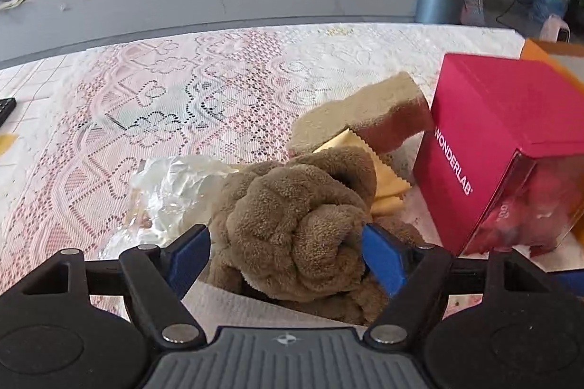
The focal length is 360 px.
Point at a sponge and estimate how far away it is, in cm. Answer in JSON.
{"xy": [385, 113], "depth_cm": 25.0}
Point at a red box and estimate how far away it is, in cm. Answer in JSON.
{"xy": [517, 155], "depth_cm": 16.0}
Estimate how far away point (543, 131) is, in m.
0.17
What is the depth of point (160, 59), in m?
0.47
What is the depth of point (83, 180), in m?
0.29
